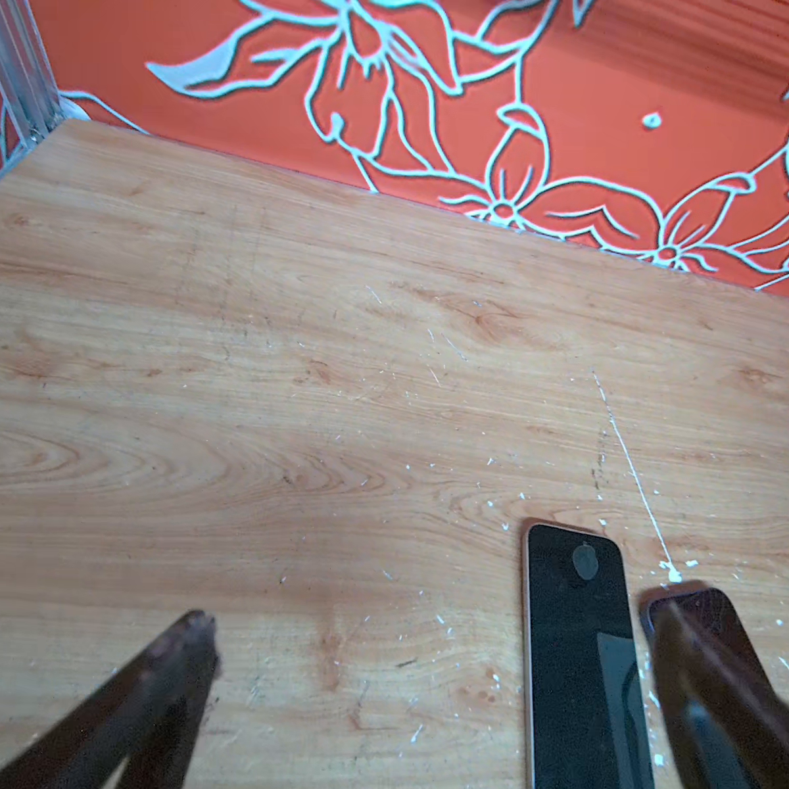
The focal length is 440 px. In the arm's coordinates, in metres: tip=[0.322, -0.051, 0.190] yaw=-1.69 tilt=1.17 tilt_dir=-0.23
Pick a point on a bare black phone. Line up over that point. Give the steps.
Bare black phone: pixel (584, 702)
Going straight down, the gripper lands at: (341, 715)
Offset right in the picture ≈ 0.138 m
Offset up in the picture ≈ 0.005 m
Picture right, in the arm's axes = (cos(yaw), sin(yaw)) = (cos(-1.69), sin(-1.69)) = (-0.119, -0.993)
Picture up, in the arm's axes = (-sin(yaw), cos(yaw)) = (0.993, -0.119)
Move = offset right × picture right + offset up × picture up = 0.138 × (-0.119, -0.993) + 0.005 × (0.993, -0.119) = (-0.011, -0.138) m
Target = tip + move = (0.322, -0.051) + (-0.011, -0.138) = (0.311, -0.189) m
Length of the move = √((-0.011)² + (-0.138)²) = 0.138 m
Lined up to begin with (within 0.02 m)? 0.138 ≥ 0.02, so no
